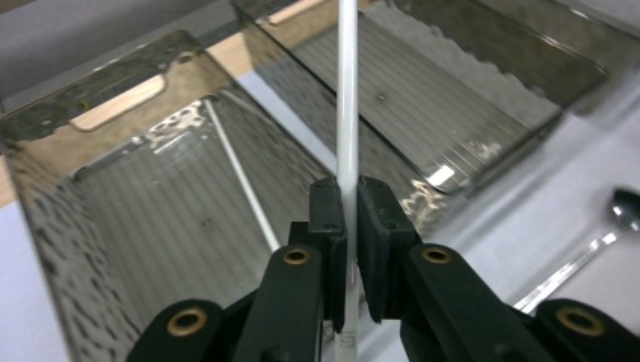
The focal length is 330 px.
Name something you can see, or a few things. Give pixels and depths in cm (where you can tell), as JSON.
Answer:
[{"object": "chopstick", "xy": [347, 106]}, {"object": "bin", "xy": [46, 227], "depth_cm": 19.9}]

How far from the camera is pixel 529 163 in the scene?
0.881 feet

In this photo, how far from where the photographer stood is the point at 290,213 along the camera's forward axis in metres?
0.258

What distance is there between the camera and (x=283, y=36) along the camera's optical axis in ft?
1.163

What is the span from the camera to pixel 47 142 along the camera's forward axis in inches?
10.49

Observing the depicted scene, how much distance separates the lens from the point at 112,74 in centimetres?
26.5

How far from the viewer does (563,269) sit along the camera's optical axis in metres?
0.224

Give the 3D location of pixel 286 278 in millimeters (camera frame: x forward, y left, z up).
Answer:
(62, 6, -18)

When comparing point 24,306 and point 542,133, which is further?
point 24,306

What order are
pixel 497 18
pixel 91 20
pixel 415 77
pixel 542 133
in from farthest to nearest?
1. pixel 91 20
2. pixel 415 77
3. pixel 497 18
4. pixel 542 133

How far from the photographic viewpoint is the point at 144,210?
271 mm

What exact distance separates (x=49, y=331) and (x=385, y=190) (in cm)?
26.9

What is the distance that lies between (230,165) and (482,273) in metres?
0.215

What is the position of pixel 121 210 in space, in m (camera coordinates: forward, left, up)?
(0.273, 0.166, -0.024)

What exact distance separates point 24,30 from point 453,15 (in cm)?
220.0

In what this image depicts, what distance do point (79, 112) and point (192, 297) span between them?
0.181 m

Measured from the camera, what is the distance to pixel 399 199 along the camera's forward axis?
22.4 centimetres

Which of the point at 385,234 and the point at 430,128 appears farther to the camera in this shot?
the point at 430,128
